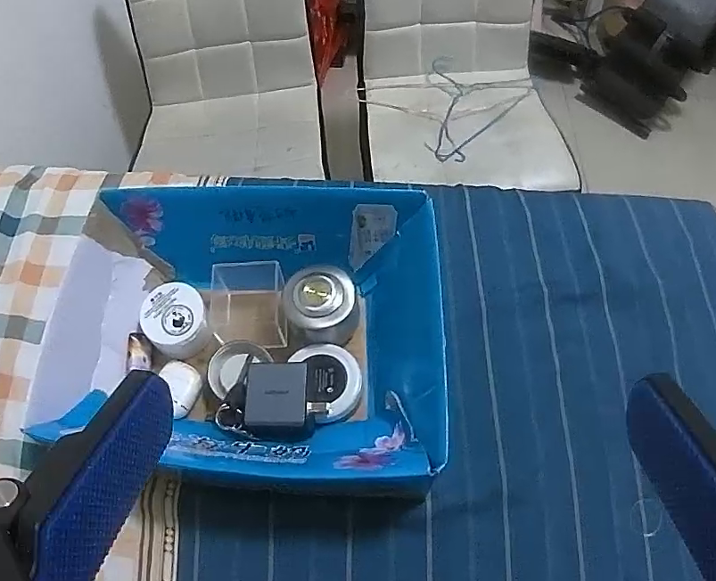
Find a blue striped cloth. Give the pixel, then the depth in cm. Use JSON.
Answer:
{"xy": [581, 327], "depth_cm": 53.6}

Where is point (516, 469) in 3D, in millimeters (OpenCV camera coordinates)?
(142, 167, 470)

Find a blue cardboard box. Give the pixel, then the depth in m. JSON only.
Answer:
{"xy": [412, 282], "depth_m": 0.481}

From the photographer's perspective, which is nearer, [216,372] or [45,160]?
[216,372]

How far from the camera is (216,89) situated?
3.890 ft

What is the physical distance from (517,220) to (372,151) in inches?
21.13

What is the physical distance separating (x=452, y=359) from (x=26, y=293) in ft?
1.636

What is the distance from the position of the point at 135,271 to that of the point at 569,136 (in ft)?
5.083

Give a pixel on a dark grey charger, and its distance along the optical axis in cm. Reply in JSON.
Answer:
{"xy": [278, 398], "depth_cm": 45.1}

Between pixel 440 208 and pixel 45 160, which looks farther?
pixel 45 160

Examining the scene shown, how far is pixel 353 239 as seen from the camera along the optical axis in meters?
0.527

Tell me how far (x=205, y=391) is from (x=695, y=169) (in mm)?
1756

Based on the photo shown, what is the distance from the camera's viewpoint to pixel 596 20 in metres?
1.865

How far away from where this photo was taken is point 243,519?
1.500 ft

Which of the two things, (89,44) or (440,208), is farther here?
(89,44)

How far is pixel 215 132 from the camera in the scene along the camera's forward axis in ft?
3.763

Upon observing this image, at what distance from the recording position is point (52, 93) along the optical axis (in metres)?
1.009

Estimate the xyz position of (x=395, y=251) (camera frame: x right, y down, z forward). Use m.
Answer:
(0.036, -0.037, 0.521)

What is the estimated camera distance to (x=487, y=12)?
1087mm

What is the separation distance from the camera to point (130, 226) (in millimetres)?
533
